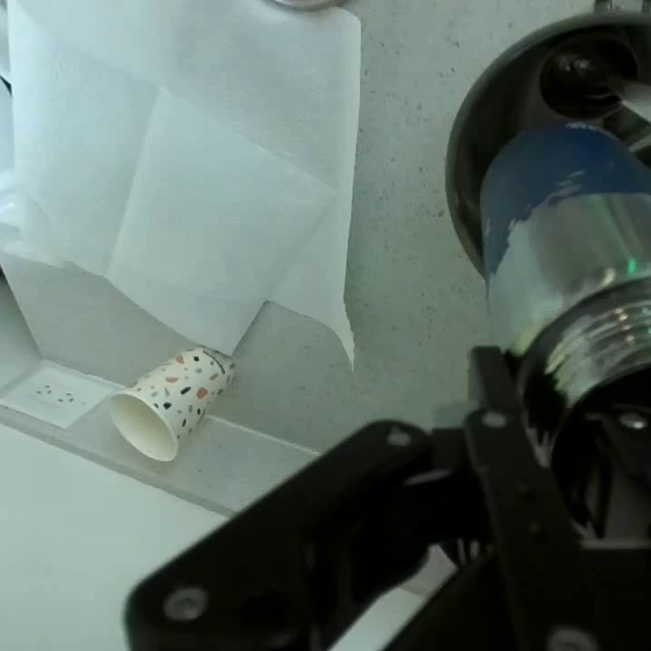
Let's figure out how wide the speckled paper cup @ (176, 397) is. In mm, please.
73mm
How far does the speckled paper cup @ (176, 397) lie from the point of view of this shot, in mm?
646mm
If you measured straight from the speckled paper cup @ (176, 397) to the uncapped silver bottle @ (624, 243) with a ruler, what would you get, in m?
0.564m
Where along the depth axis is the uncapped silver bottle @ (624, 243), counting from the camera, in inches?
6.4in
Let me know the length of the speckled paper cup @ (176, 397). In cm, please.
12.5cm
